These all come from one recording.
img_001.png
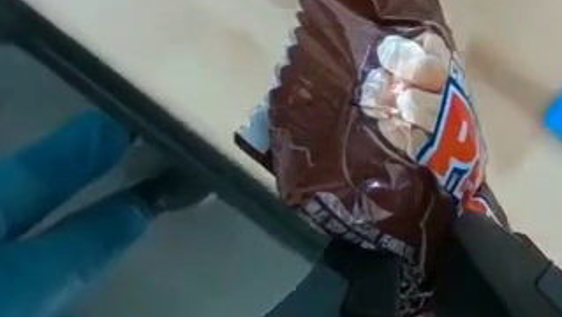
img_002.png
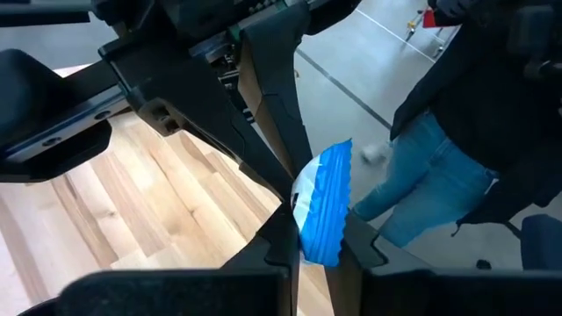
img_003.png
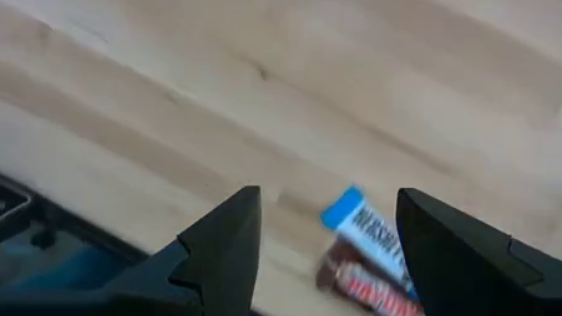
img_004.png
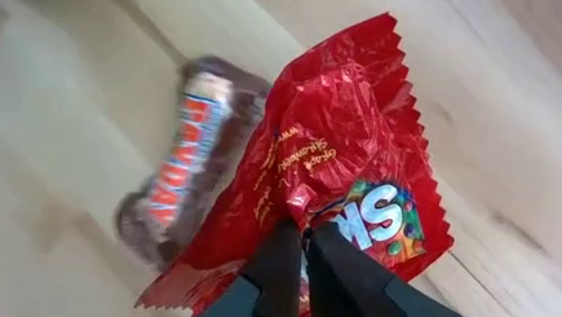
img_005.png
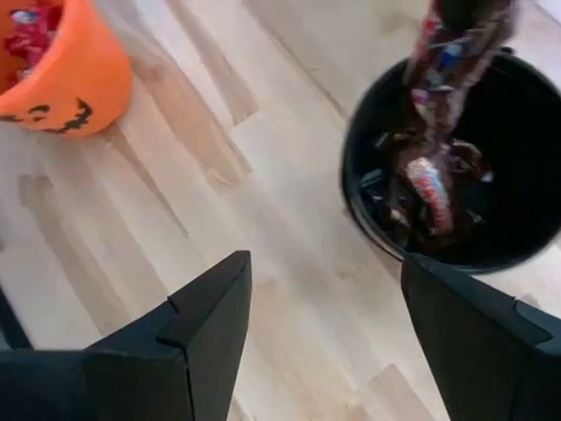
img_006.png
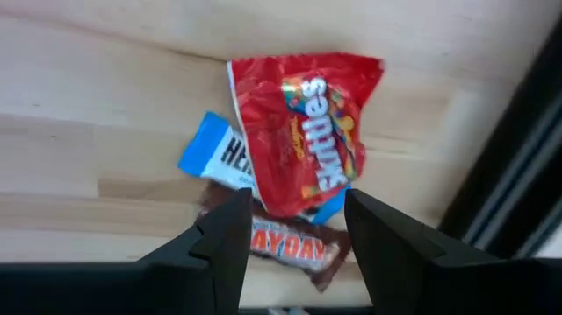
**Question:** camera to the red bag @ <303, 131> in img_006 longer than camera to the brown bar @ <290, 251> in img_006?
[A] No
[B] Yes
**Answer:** [A]

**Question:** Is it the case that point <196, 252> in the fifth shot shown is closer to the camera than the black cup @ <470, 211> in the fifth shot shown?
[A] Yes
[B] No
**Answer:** [B]

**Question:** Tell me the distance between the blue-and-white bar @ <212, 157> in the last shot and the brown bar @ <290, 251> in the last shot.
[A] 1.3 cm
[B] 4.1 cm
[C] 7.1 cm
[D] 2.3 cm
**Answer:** [C]

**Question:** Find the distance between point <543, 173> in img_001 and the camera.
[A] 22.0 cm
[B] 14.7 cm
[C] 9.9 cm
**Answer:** [A]

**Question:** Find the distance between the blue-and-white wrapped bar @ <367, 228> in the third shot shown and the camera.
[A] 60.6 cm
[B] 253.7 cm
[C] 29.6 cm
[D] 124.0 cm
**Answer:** [C]

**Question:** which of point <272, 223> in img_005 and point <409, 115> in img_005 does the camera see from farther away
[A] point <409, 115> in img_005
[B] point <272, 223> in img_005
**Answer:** [B]

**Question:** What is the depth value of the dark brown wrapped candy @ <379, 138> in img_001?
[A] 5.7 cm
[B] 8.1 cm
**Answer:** [B]

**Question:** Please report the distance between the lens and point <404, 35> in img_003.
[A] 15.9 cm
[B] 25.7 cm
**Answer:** [B]

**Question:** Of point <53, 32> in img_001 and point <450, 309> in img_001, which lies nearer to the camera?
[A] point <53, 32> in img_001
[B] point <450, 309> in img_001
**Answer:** [B]

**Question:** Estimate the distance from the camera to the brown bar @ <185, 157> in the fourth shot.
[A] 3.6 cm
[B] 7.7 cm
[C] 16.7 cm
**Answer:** [C]

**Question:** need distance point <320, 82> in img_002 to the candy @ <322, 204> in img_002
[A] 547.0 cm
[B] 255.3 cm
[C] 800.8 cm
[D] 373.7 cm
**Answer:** [B]

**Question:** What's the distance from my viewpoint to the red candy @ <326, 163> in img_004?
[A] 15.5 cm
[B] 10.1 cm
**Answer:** [B]

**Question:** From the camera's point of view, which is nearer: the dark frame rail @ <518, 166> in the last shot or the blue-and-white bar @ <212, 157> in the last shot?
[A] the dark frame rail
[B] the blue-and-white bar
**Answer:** [B]

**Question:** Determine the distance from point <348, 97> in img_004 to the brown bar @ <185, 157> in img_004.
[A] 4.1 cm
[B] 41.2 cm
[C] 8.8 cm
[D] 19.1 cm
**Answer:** [C]

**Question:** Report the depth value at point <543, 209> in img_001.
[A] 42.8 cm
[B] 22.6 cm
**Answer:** [B]

